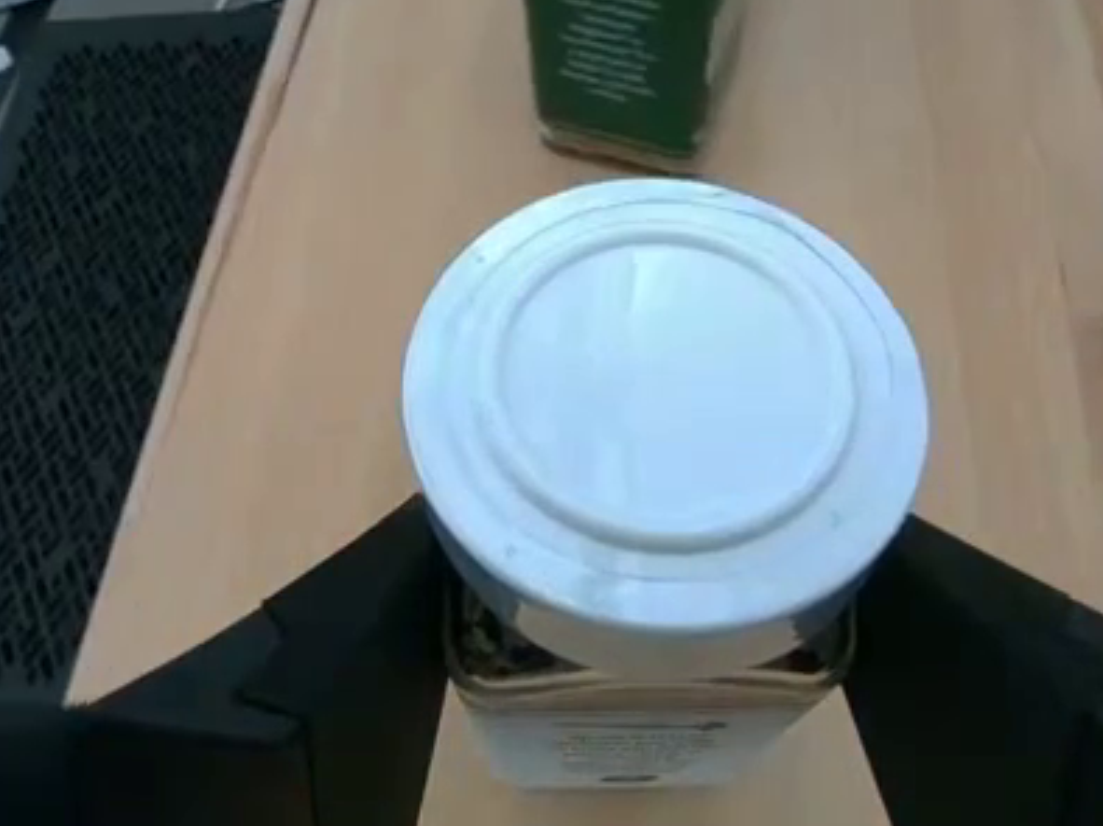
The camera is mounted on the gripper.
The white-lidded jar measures forty-five millimetres across.
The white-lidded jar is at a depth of seventy-seven millimetres.
